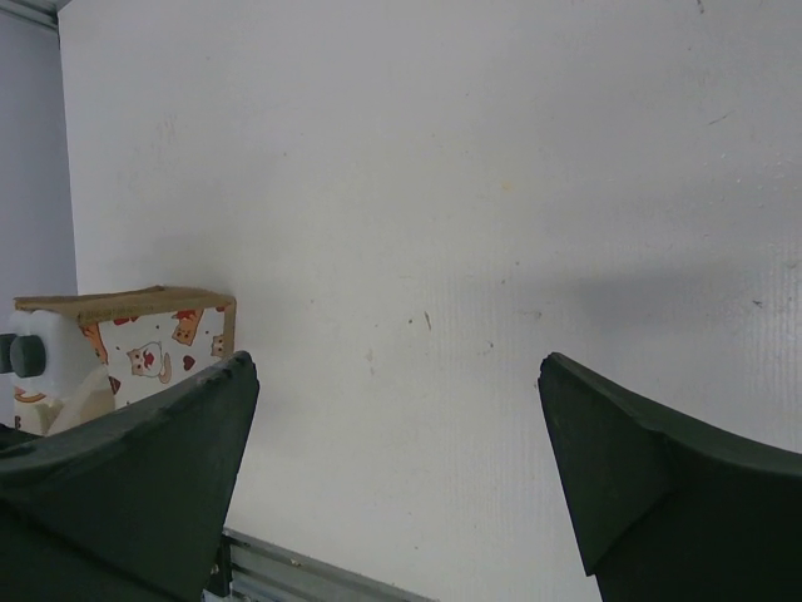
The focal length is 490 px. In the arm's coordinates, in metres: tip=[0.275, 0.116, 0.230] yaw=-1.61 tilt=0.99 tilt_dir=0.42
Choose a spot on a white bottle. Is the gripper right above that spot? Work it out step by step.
White bottle: at (57, 378)
Going straight down, the gripper lands at: (576, 321)
Error right in the image ≈ -0.384 m
Error up in the image ≈ -0.056 m
Image right, in the arm's axes = (cos(yaw), sin(yaw)) = (cos(-1.61), sin(-1.61)) = (-0.039, -0.999)
Image up, in the arm's axes = (-sin(yaw), cos(yaw)) = (0.999, -0.039)
Move = error right × image right + error up × image up = -0.384 × (-0.039, -0.999) + (-0.056) × (0.999, -0.039) = (-0.041, 0.386) m
Target = tip + move = (0.275, 0.116) + (-0.041, 0.386) = (0.234, 0.502) m
Distance to move = √((-0.041)² + 0.386²) = 0.388 m
Lined up (within 0.02 m)? 0.388 ≥ 0.02, so no
